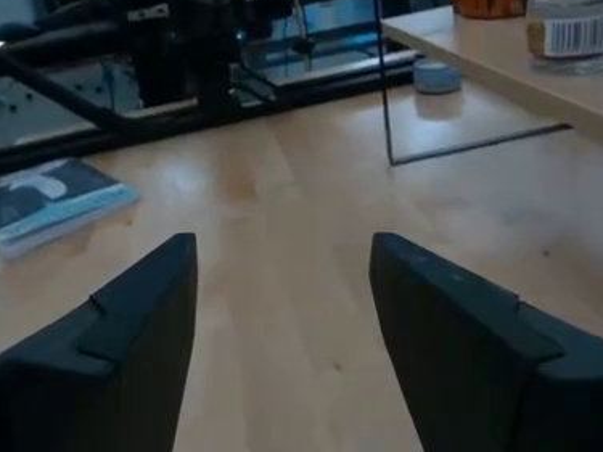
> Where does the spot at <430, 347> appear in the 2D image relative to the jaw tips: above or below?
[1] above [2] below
2
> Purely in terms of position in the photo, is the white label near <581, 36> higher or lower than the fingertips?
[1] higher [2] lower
1
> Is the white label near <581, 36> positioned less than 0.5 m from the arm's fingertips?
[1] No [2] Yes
2
